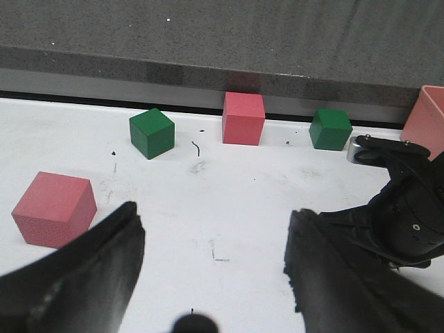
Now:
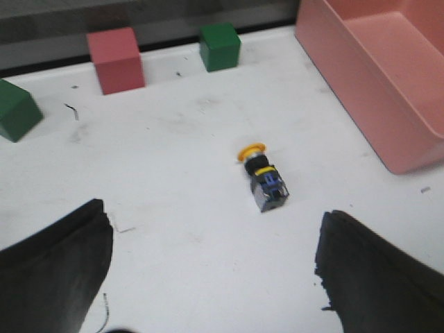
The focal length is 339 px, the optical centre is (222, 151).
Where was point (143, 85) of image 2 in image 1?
[257, 144]
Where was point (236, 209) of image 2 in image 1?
hidden
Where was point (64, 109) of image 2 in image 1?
[190, 145]
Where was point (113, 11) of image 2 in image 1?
[253, 80]
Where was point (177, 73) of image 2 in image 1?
[287, 142]
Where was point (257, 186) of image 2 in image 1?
hidden
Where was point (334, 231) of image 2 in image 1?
on the gripper
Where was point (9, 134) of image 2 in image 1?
[147, 150]
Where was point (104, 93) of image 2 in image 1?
[224, 141]
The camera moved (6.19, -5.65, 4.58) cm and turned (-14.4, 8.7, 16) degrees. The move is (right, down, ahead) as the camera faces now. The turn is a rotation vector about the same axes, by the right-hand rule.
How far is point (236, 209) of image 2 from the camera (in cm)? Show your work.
In image 1: hidden, so can't triangulate
Depth by eye ≈ 39.5 cm
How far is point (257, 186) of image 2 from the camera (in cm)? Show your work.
In image 1: hidden, so can't triangulate
Depth by eye ≈ 38.1 cm
